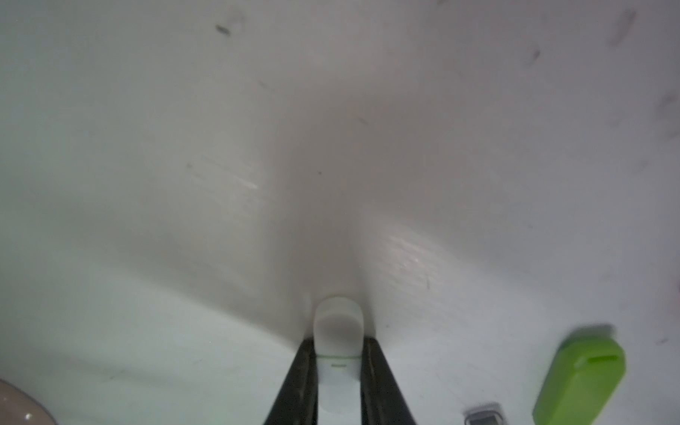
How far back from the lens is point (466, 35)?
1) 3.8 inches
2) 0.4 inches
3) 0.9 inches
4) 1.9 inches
4)
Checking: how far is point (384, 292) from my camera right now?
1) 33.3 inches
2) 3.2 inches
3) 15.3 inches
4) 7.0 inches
2)
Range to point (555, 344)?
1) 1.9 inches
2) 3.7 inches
2)
